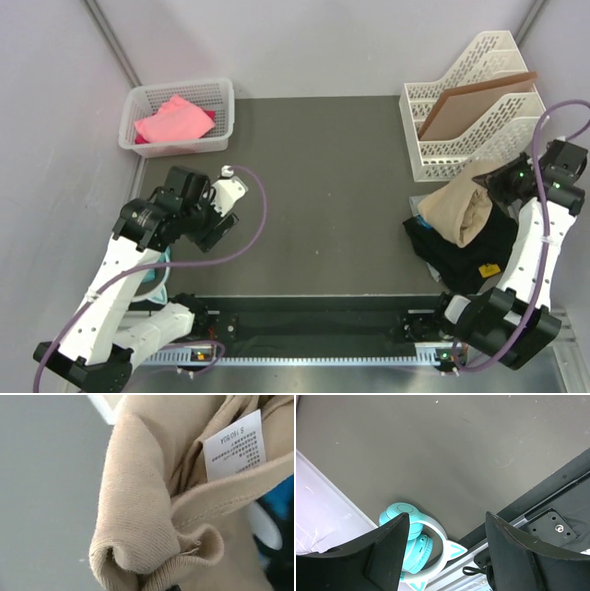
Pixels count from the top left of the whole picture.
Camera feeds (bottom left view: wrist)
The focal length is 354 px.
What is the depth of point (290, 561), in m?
0.289
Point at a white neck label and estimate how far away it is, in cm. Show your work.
Position in the image: (234, 444)
Opposite edges: (204, 455), (262, 436)
Span in pixels = sqrt((262 - 204)**2 + (455 - 436)**2) = 61 px
Physical span ~ 2.9 cm
Depth = focal length * physical span / span in pixels = 354 * 2.9 / 61 = 16.8 cm
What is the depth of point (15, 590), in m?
0.679
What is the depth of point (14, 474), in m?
0.570
